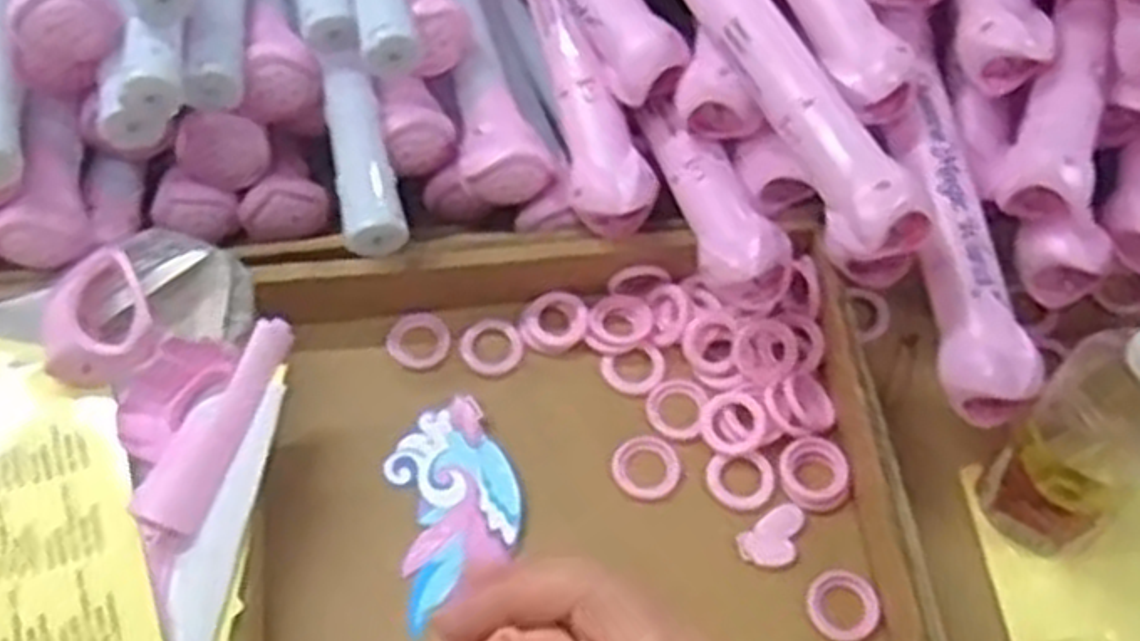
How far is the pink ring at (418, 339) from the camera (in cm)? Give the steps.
Edges: (385, 342), (452, 342)
True size ~ 4.1 cm
Size in pixels = 452 - 385 = 67 px
Focal length ~ 1230 px
Distance = focal length * true size / size in pixels = 1230 * 4.1 / 67 = 75.3 cm
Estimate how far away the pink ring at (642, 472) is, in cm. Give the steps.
Edges: (610, 468), (682, 468)
True size ~ 4.2 cm
Size in pixels = 682 - 610 = 72 px
Distance = focal length * true size / size in pixels = 1230 * 4.2 / 72 = 71.8 cm
